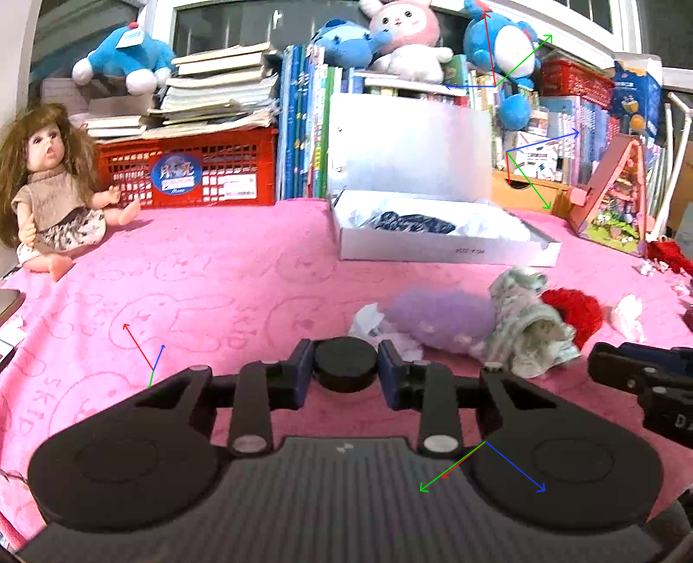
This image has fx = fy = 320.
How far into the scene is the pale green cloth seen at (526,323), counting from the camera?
The camera is 17.3 cm from the pale green cloth seen at (526,323).
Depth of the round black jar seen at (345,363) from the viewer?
Somewhere near 12.9 cm.
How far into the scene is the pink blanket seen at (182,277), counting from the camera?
Depth: 29.4 cm.
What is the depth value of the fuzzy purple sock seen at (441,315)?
Estimated at 20.2 cm.
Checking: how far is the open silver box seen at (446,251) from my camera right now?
Approximately 35.7 cm.
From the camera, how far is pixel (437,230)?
It's roughly 38.3 cm from the lens.
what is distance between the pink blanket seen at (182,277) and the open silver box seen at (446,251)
Close to 28.6 cm.
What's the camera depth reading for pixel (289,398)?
It's roughly 9.7 cm from the lens.
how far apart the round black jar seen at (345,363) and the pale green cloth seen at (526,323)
Approximately 11.8 cm.
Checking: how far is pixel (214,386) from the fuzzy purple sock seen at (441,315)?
I'd say 15.3 cm.
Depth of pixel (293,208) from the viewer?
I'd say 55.0 cm.
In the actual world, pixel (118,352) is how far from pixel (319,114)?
Best guess: 50.1 cm.
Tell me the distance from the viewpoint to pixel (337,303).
Its depth is about 27.2 cm.
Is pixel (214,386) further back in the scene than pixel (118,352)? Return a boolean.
False
